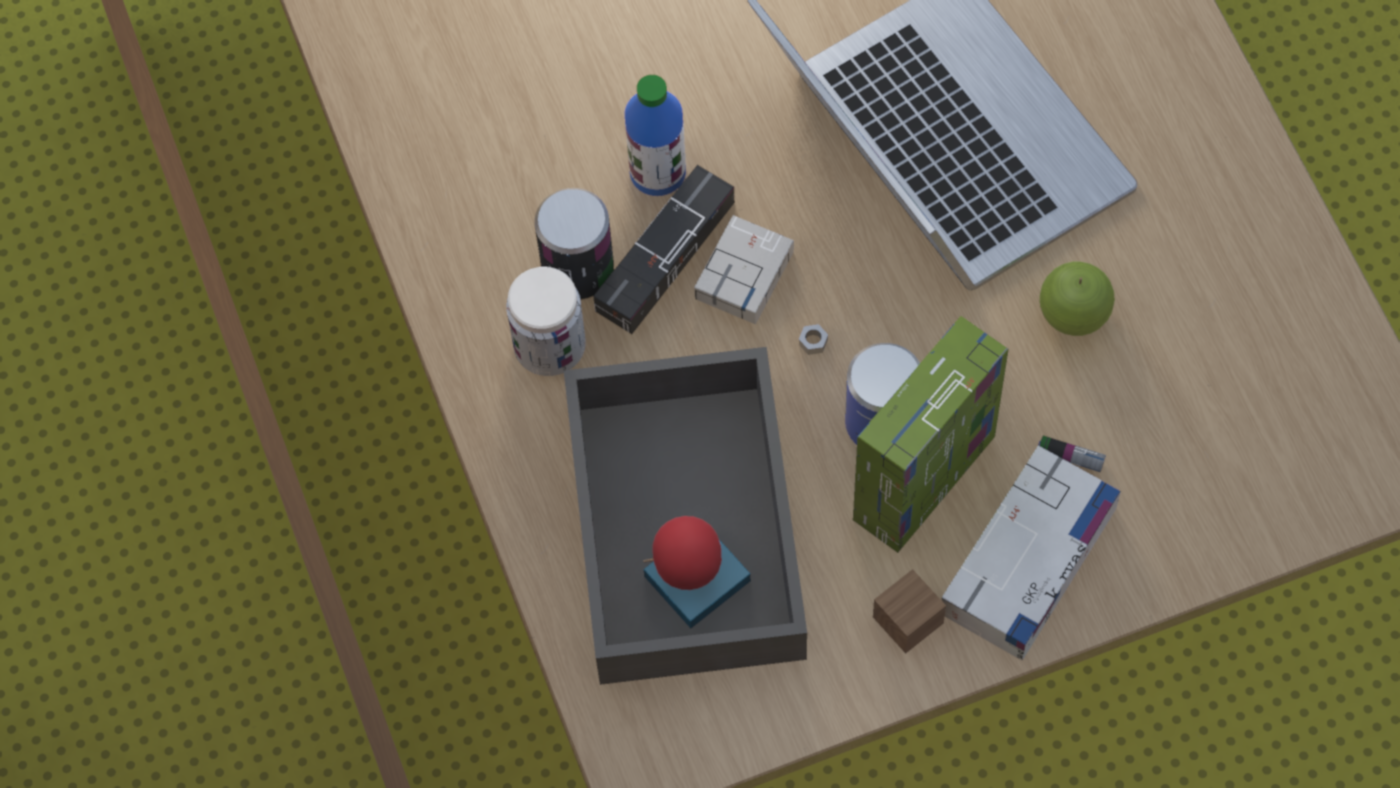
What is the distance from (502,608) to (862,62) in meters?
0.890

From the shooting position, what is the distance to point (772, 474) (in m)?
2.980

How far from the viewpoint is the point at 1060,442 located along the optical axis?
3.041 meters

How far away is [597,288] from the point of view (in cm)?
312.4

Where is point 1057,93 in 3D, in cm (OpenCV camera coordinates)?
(37.1, -31.2, 321.1)

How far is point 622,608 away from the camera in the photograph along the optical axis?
299.4cm

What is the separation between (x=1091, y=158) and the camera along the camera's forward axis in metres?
3.179

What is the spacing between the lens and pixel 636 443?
3.067m

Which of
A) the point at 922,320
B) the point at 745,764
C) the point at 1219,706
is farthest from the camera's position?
the point at 1219,706

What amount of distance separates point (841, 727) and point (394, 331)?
45.64 inches

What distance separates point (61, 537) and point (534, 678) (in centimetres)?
61.4

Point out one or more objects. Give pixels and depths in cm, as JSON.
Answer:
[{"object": "battery", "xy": [1073, 453], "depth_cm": 303.5}, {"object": "box", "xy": [928, 434], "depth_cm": 284.4}]

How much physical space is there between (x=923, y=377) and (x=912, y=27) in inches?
20.86

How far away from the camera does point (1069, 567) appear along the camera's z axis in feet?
9.696

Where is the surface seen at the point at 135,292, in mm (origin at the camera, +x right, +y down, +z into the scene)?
(-717, -129, 3931)

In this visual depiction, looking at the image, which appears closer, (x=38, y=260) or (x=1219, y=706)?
(x=1219, y=706)

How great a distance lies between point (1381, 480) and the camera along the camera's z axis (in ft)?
9.956

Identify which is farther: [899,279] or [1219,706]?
[1219,706]
